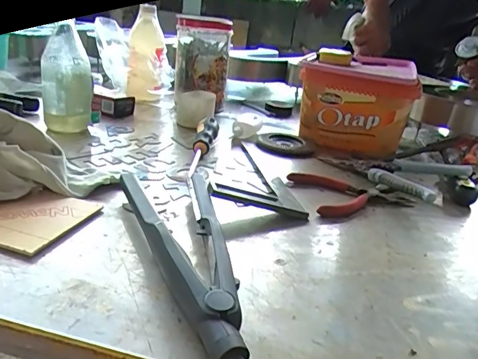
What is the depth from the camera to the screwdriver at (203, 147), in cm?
63.2
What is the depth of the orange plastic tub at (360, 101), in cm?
77.9
